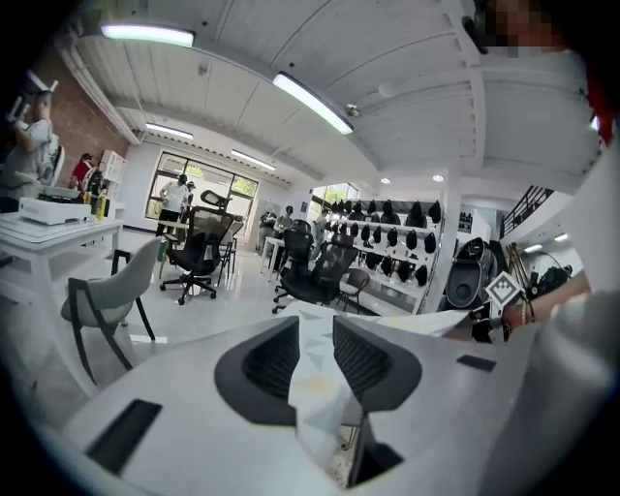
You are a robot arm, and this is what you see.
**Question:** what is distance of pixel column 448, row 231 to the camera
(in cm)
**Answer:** 172.5 cm

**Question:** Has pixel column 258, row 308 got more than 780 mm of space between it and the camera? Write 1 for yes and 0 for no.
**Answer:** 1

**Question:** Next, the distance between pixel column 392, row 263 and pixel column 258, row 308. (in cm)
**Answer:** 187.4 cm

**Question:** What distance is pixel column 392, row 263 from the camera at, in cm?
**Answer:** 192.1 cm

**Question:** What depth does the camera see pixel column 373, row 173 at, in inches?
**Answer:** 115.3 in

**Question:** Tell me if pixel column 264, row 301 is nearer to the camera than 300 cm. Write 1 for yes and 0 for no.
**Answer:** 1

